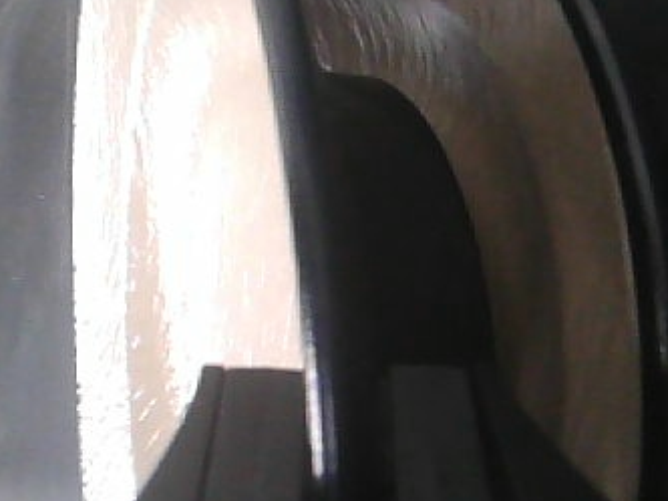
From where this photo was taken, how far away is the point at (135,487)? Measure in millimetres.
245 millimetres
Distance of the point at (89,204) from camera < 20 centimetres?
No
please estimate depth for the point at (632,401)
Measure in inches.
5.4 inches
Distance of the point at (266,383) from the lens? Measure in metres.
0.103 metres
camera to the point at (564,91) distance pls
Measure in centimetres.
14.7 centimetres
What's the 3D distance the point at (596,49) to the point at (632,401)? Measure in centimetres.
4.9 centimetres
